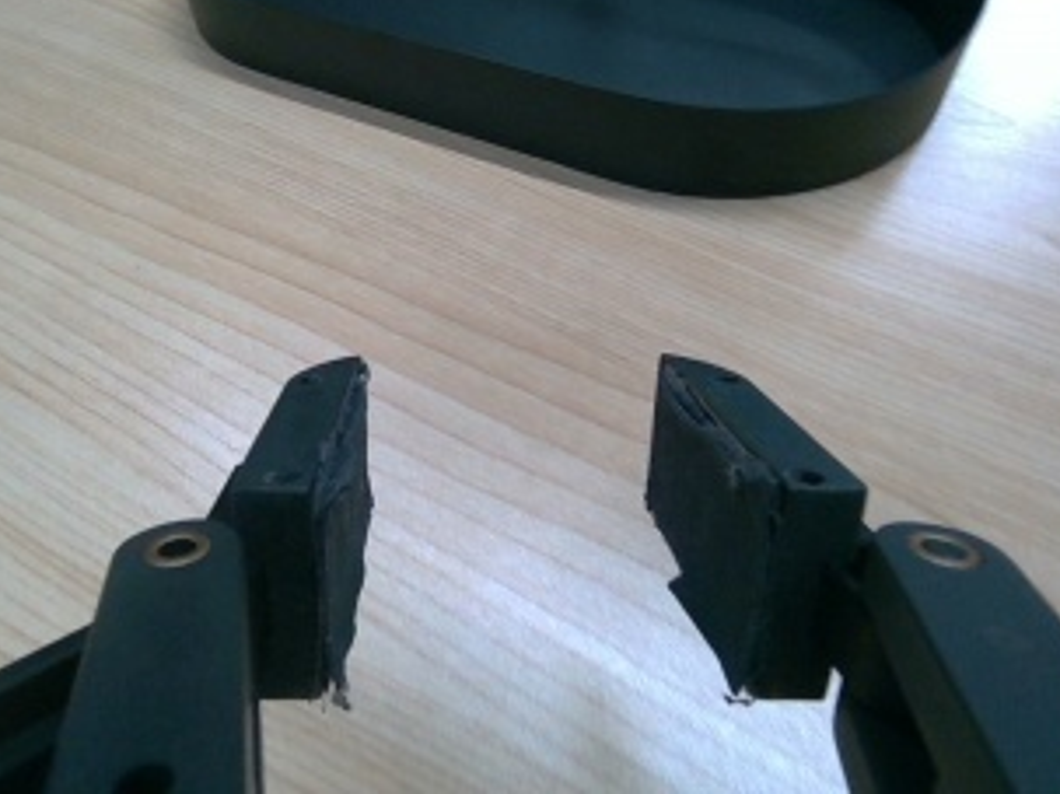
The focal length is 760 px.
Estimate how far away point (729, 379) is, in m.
0.094
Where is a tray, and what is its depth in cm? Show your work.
Position in the image: (732, 75)
Opposite edges: (274, 75), (949, 75)
Span in pixels = 949 - 274 = 675 px
Physical span ≈ 21.4 cm
Distance from the camera = focal length × physical span / span in pixels = 760 × 21.4 / 675 = 24.1 cm
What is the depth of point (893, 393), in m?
0.176
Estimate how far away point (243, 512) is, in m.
0.072
